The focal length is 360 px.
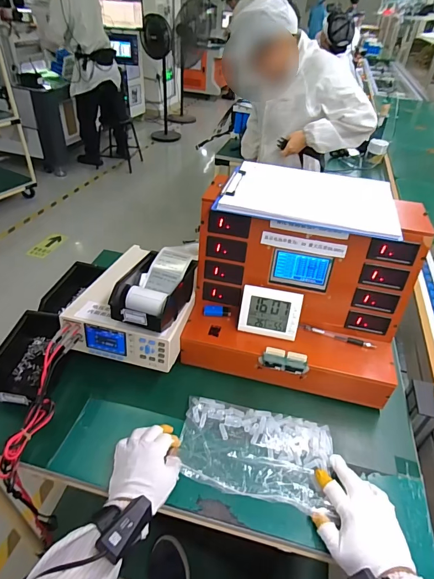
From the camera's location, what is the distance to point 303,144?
1.30 metres

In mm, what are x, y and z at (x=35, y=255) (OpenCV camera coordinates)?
(-1189, -223, 2351)

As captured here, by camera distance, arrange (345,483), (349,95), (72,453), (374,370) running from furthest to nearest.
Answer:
(349,95)
(374,370)
(72,453)
(345,483)

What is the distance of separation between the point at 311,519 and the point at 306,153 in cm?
118.6

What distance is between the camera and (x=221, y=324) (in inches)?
28.78

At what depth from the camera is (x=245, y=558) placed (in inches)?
41.03

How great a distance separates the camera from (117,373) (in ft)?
2.34

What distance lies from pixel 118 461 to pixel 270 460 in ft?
0.80

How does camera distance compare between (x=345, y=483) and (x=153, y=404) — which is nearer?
(x=345, y=483)

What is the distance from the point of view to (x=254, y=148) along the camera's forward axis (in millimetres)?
1672

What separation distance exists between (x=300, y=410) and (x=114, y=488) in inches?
14.31

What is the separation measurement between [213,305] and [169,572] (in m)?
0.70

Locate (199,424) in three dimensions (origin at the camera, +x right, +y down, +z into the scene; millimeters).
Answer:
(-32, 239, 634)

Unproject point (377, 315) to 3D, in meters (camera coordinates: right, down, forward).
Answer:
(0.306, 0.049, 0.685)

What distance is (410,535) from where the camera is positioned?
1.733ft

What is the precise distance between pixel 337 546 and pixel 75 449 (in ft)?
1.42

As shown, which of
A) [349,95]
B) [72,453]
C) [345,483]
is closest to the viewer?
[345,483]

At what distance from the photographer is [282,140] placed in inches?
51.67

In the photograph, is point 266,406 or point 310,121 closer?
point 266,406

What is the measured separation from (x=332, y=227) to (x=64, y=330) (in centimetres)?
51.8

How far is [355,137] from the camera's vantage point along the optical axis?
1.22 meters

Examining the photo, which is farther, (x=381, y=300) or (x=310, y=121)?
(x=310, y=121)

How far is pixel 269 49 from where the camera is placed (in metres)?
1.24
